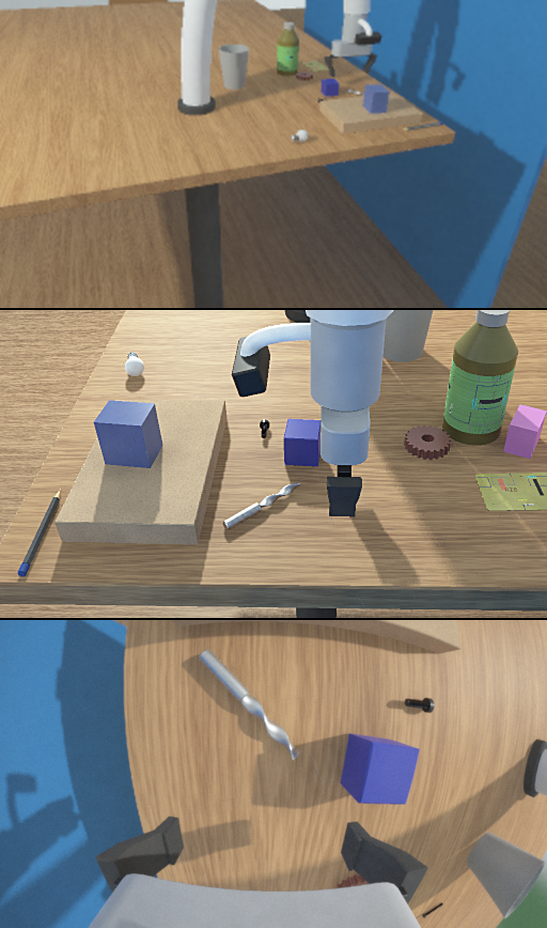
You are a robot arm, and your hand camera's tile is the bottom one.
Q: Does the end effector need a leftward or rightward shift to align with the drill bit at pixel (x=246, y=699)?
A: left
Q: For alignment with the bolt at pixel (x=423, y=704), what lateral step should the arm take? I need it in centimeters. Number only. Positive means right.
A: 11.7
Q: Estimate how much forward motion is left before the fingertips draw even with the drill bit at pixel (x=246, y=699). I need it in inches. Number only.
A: 1.1
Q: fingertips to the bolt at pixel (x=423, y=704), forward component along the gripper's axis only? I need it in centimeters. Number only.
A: 3.0
